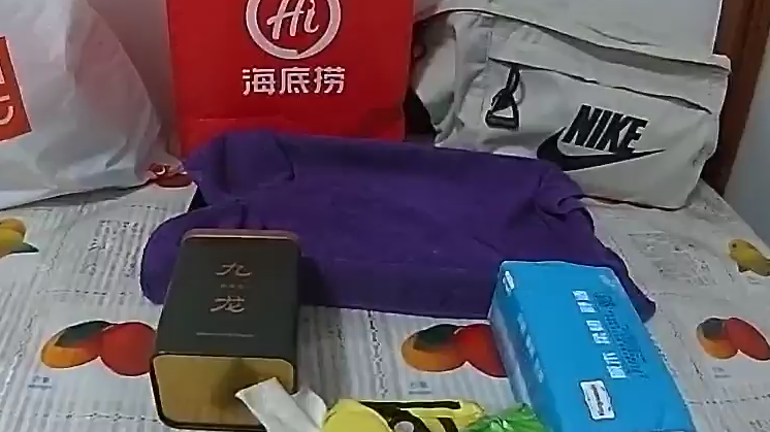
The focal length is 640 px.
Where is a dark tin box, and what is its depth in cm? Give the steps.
Pixel: (226, 325)
Endpoints: (158, 326), (297, 334)
Apparent size = √((297 - 158)² + (334 - 326)²) = 139 px
Actual size ≈ 7.7 cm
Distance = focal length · actual size / apparent size = 640 · 7.7 / 139 = 35.5 cm
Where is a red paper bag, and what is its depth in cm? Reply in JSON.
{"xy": [293, 14], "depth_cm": 53.2}
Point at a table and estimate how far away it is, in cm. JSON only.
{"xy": [100, 431], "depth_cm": 36.3}
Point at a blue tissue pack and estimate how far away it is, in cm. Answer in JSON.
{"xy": [592, 364], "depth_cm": 33.4}
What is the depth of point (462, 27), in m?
0.552
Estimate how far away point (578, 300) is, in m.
0.376
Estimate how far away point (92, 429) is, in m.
0.363
